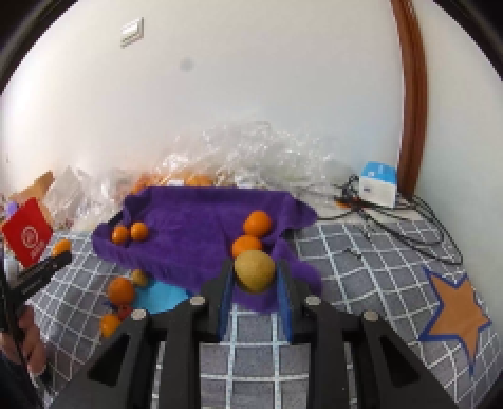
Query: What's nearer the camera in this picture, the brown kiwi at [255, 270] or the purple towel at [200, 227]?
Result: brown kiwi
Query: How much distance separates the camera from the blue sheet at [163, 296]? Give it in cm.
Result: 21.2
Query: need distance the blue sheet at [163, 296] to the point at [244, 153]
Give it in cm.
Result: 35.2
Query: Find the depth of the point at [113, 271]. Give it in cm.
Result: 23.9
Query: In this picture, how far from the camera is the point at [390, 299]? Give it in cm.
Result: 17.7
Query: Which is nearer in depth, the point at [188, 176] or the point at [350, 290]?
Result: point at [350, 290]
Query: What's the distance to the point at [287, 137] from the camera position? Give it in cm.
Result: 39.7
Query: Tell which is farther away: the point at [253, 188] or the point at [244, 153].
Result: point at [244, 153]
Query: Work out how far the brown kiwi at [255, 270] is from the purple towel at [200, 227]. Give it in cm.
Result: 24.3
